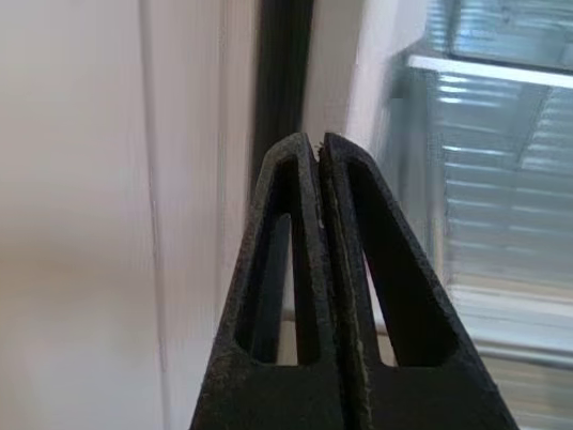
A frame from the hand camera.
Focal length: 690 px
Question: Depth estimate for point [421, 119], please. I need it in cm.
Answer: 47.7 cm

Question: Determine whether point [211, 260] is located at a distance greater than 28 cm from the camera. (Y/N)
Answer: Y

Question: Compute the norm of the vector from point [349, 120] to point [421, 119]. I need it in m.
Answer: 0.057 m

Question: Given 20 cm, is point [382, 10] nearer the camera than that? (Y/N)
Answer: N

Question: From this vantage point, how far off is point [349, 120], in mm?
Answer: 454 mm

